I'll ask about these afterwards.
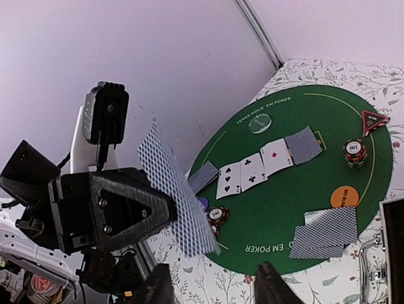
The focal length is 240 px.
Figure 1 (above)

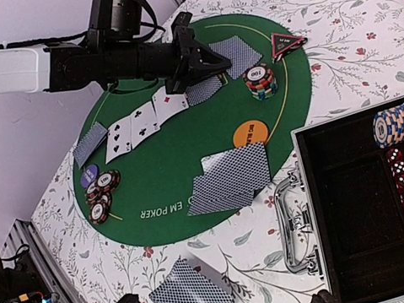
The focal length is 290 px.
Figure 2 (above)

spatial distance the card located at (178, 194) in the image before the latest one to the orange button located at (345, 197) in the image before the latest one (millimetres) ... 313
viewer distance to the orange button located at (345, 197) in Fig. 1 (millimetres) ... 335
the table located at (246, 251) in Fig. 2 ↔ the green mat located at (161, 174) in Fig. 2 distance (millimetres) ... 176
